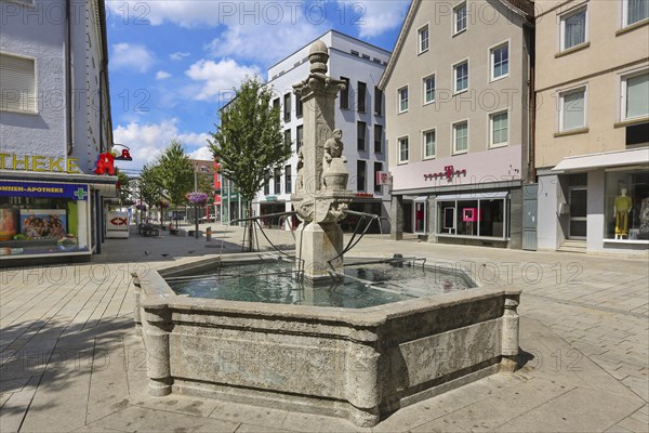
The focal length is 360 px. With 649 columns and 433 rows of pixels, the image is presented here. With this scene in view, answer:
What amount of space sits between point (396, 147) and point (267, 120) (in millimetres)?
11700

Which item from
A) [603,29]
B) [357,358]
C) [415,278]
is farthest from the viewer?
[603,29]

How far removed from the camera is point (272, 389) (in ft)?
11.1

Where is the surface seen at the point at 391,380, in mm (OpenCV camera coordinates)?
(611, 1506, 3307)

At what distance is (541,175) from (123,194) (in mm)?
43687

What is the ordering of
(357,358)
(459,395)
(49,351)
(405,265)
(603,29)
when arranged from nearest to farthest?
1. (357,358)
2. (459,395)
3. (49,351)
4. (405,265)
5. (603,29)

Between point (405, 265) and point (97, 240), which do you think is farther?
point (97, 240)

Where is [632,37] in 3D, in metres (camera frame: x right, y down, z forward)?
(12.41, -7.22, 14.51)

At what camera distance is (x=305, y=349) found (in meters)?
3.26

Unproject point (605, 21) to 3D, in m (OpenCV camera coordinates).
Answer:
(11.99, -8.34, 15.37)

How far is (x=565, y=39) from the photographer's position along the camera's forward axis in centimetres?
1705

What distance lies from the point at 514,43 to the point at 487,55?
149 cm

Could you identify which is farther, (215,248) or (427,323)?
(215,248)

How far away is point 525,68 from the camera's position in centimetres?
1834

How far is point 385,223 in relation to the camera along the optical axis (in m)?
37.4

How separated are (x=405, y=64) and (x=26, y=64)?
2120 centimetres

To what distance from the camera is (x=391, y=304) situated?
3.49 m

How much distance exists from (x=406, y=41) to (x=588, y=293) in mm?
21765

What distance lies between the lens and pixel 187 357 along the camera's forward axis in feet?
11.7

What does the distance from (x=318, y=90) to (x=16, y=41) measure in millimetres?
13344

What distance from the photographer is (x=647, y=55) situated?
14.1 m

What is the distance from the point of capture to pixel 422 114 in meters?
23.8

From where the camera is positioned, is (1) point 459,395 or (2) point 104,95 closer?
(1) point 459,395
